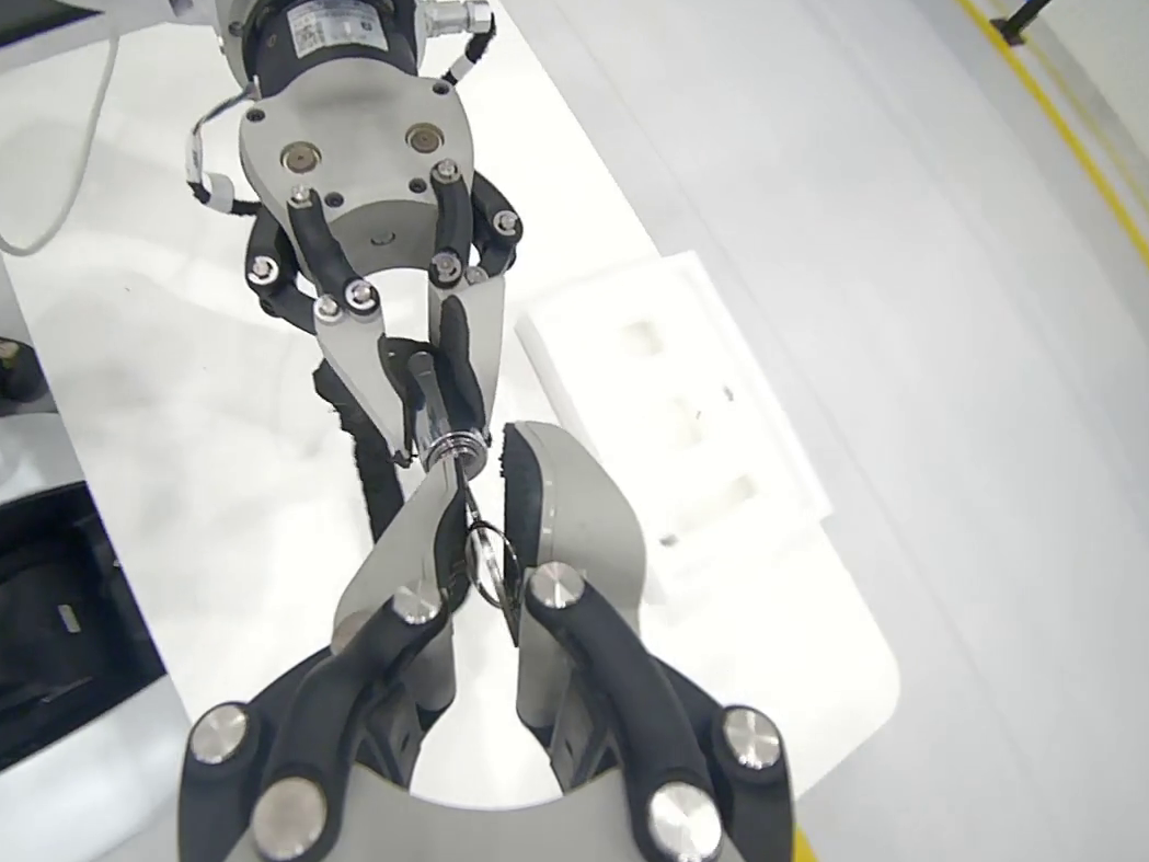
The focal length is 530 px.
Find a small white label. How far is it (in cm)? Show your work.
Location: (323, 21)
Opposite edges: (291, 30), (380, 22)
Apparent span = √((380 − 291)² + (30 − 22)²) = 89 px
Actual span ≈ 3.0 cm
Depth = focal length × actual span ÷ apparent span = 530 × 3.0 ÷ 89 = 17.9 cm
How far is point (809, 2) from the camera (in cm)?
157.7
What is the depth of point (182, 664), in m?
0.416
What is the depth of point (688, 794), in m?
0.059
